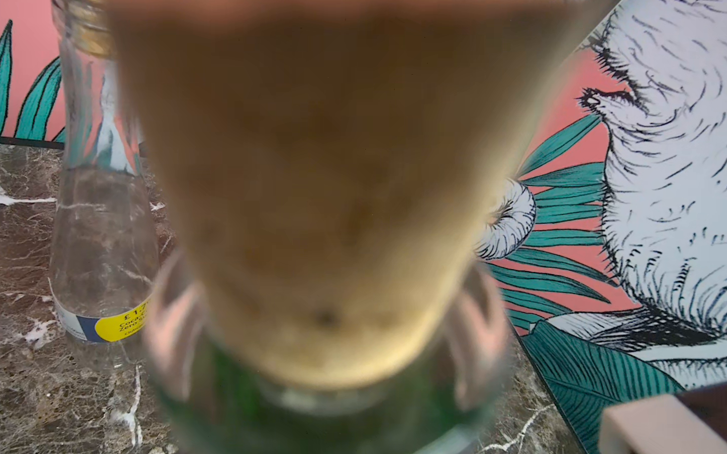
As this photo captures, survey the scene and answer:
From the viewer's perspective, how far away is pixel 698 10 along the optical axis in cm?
57.1

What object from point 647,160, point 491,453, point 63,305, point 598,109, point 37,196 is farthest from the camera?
point 598,109

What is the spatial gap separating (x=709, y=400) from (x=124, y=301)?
29.0 cm

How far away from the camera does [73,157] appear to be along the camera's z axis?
0.151 m

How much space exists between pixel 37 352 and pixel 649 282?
2.675 ft

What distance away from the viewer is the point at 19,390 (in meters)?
0.257

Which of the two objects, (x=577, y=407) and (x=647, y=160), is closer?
(x=647, y=160)

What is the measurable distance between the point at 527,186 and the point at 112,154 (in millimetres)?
743

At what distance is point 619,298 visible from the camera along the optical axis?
24.55 inches

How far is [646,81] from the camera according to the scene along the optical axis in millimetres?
611

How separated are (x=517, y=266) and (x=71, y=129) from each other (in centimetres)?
76.9

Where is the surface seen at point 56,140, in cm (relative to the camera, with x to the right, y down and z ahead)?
(-43.4, -11.5, 43.0)

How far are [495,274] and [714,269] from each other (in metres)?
0.320

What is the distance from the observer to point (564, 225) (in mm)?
691

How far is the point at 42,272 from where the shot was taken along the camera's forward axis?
31.6 cm

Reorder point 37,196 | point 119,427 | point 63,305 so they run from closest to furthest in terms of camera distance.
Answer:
point 63,305
point 119,427
point 37,196

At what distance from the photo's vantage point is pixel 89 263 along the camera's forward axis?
7.49 inches

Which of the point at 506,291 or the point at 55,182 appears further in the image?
the point at 506,291

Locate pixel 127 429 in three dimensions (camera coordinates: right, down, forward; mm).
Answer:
(-223, 179, 283)

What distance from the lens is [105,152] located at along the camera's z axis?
0.510ft

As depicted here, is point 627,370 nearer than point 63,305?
No

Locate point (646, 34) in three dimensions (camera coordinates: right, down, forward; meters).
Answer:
(0.432, -0.278, 0.614)

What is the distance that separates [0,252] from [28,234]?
0.031 meters
